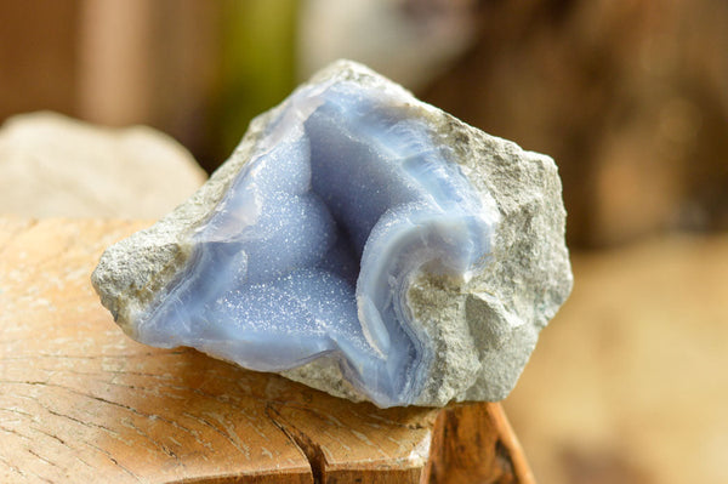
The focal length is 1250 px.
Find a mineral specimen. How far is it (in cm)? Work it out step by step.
Pixel: (358, 250)
Endpoints: (96, 268), (562, 243)
Size in the image = √((562 - 96)² + (268 - 243)²) = 467 px
True size ≈ 10.0 cm
Depth = focal length × true size / size in the image = 1250 × 10.0 / 467 = 26.8 cm
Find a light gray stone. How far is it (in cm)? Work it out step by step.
Pixel: (438, 301)
Endpoints: (107, 250), (569, 268)
Size in the image = √((569 - 107)² + (268 - 250)²) = 462 px
True size ≈ 10.0 cm
Depth = focal length × true size / size in the image = 1250 × 10.0 / 462 = 27.1 cm
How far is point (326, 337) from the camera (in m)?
0.262
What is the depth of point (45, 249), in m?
0.317
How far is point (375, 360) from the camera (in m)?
0.263
